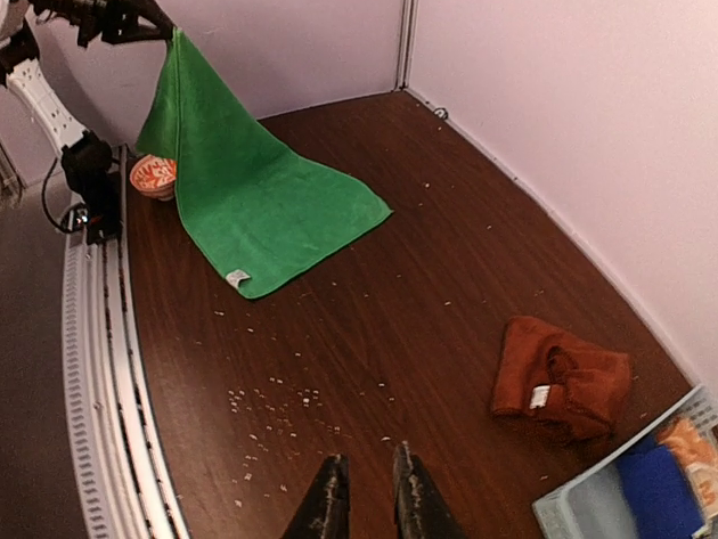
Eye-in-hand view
The camera is separated from the spot at (x=74, y=230) by 580 millimeters.
Relative to the spot at (x=502, y=244), the spot at (x=252, y=75) is further back by 193 millimeters.
In this image, the depth of the spot at (x=250, y=198) is roughly 630 millimeters.
The camera's distance to the spot at (x=319, y=57) comes out to 831 millimeters.
